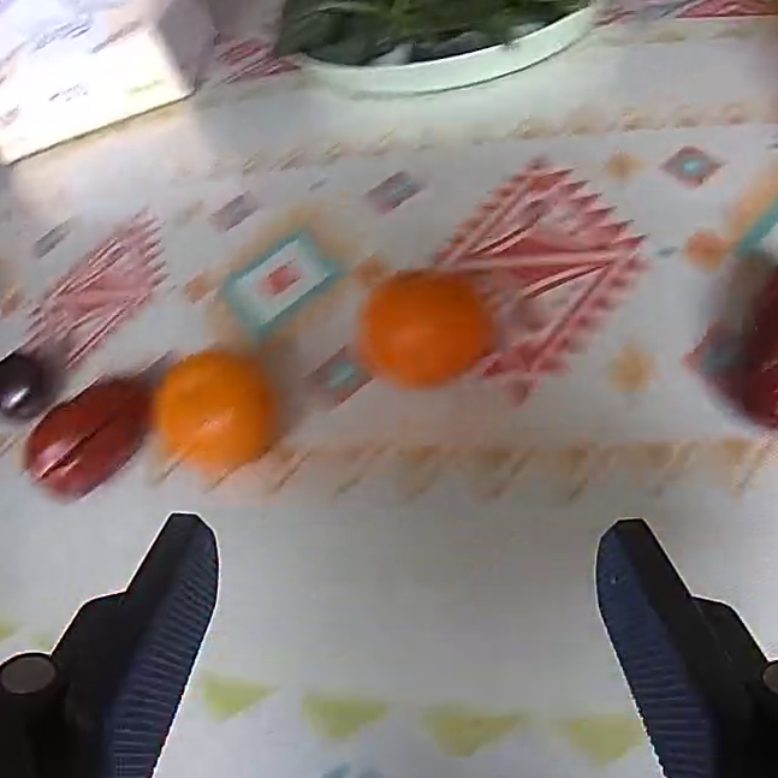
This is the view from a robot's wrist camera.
Find the tissue box at <130, 58> in the image. Is the orange at <425, 324> to the right or left of it?
(A) left
(B) right
B
Does the orange at <425, 324> have a width larger than 5.5 centimetres?
(A) Yes
(B) No
B
With the orange at <425, 324> as the destination, does the tissue box at <130, 58> travel closer to the camera or farther from the camera?
(A) farther
(B) closer
B
